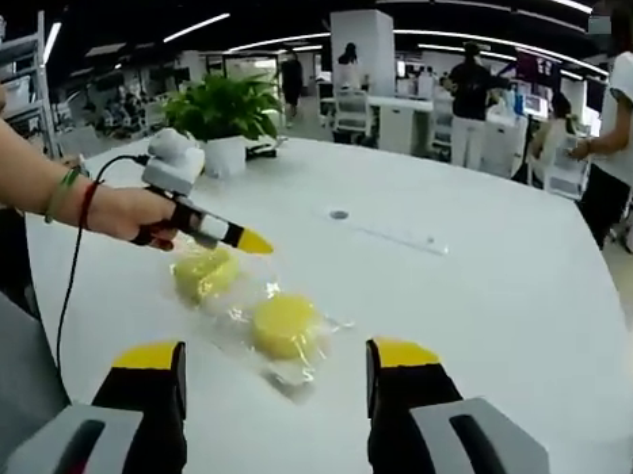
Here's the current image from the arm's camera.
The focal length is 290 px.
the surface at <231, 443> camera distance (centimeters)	22.1
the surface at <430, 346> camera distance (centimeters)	33.1
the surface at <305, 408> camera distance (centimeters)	26.4
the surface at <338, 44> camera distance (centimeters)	476.8
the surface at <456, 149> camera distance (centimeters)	253.5
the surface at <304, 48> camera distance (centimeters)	493.6
